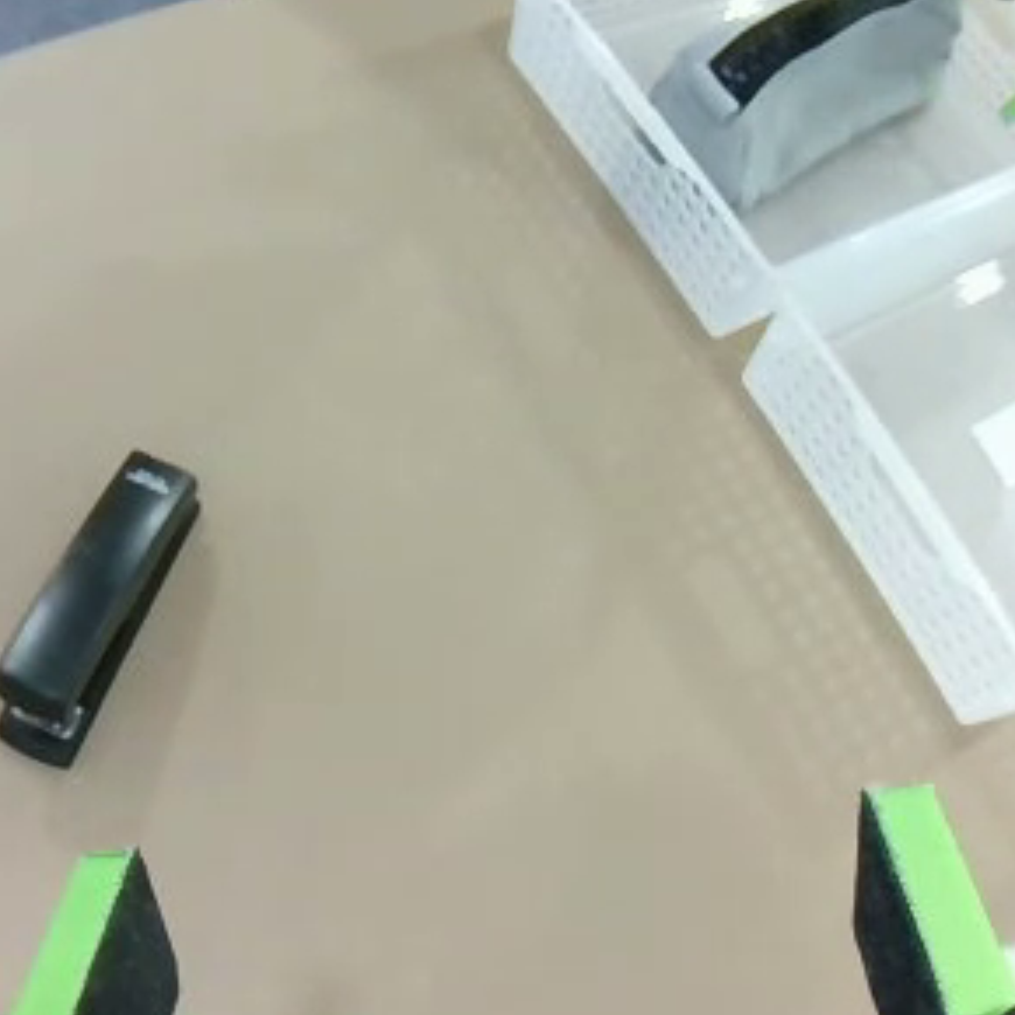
width of the stapler ... 4 cm
the stapler estimated length ... 12 cm
the stapler depth estimate ... 43 cm
